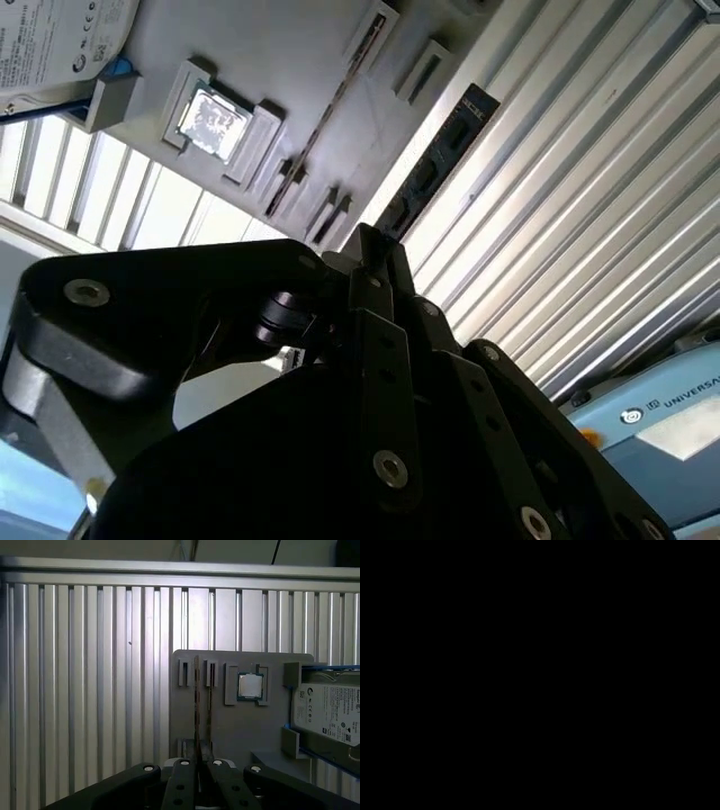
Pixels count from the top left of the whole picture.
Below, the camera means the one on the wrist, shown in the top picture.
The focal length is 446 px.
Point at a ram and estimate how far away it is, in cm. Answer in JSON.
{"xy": [441, 155], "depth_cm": 13.8}
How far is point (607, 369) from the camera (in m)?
0.376
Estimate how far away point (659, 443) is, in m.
0.369
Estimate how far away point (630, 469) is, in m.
0.389
